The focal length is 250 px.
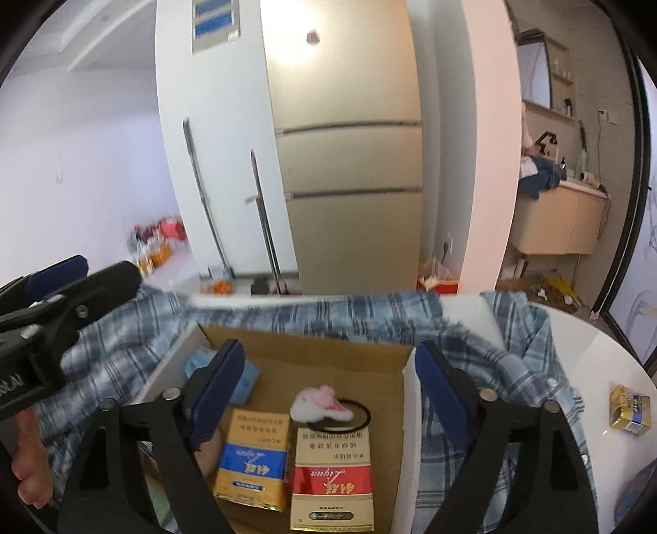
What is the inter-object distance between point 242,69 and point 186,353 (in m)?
1.497

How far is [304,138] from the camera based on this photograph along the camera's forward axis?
2.598 ft

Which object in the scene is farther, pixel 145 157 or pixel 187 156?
pixel 145 157

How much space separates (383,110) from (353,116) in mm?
104

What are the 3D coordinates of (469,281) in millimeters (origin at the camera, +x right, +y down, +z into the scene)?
(725, 34, 1140)

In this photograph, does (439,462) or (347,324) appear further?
(347,324)

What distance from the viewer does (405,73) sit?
624 mm

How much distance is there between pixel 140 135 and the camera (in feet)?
6.742

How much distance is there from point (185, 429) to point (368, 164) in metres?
0.902

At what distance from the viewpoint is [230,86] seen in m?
1.070

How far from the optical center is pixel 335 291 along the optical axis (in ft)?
3.736

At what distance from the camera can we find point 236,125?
1203mm

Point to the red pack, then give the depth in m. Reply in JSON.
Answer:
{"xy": [332, 484], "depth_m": 0.132}

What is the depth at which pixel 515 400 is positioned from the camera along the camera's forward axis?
0.145 m

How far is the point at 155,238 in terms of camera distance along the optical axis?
2210mm

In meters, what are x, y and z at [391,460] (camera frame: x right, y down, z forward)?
(0.052, 0.152, 0.160)

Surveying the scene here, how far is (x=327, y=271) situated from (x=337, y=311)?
0.761 m

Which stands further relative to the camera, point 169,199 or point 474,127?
point 169,199

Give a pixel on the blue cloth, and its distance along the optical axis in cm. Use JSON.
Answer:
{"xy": [250, 379], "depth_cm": 22.2}
